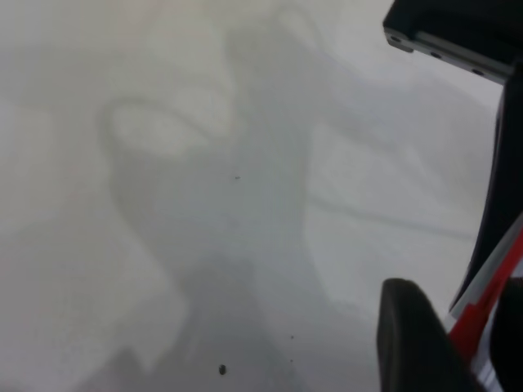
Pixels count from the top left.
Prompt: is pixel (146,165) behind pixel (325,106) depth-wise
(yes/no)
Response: no

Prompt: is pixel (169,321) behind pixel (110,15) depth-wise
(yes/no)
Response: no

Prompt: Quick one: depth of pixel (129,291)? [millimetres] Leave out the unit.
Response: 243

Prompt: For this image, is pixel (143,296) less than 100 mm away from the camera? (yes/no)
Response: no

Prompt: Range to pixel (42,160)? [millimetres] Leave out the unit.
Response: 244

